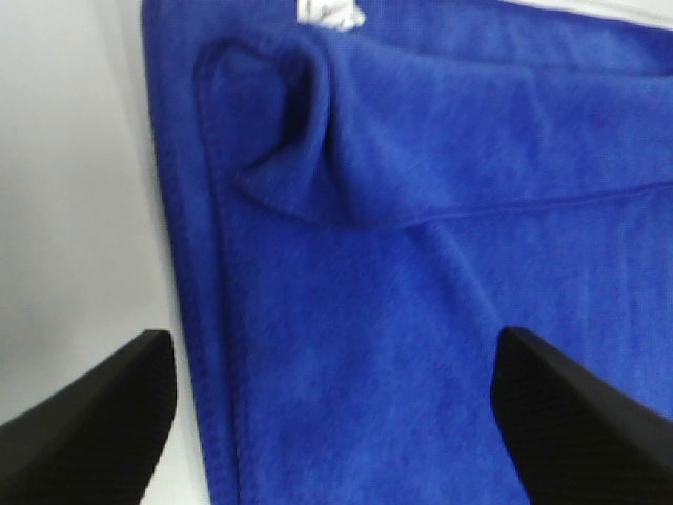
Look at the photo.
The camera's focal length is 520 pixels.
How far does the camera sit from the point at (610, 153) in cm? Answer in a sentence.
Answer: The point at (610, 153) appears at a camera distance of 30 centimetres.
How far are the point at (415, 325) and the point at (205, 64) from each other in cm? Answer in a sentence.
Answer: A string stretched from the point at (415, 325) to the point at (205, 64) would measure 13 centimetres.
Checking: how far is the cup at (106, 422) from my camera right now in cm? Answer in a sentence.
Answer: I don't see the cup anywhere in the frame.
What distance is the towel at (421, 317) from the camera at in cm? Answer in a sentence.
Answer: From where the picture was taken, the towel at (421, 317) is about 21 centimetres away.
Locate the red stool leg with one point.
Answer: I don't see any red stool leg in this image.
